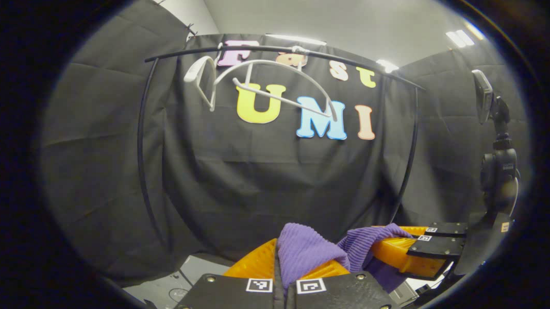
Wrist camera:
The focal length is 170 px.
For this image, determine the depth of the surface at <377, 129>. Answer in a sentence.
That's 976 mm.
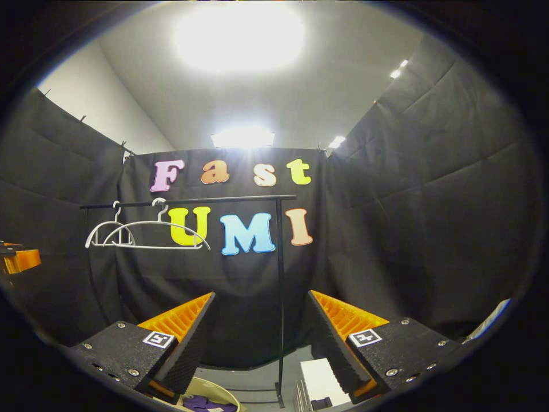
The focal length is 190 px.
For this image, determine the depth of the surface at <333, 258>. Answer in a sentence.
That's 1095 mm.
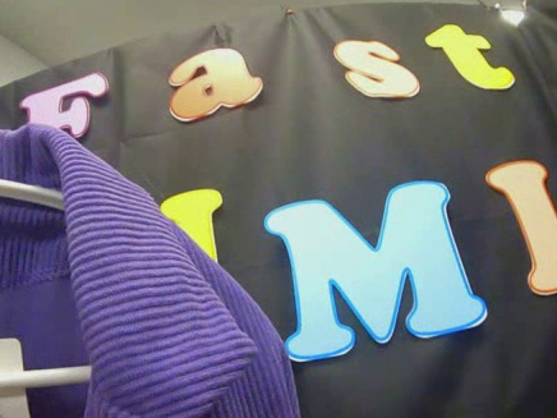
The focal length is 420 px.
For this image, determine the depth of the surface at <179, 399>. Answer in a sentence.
That's 92 mm.
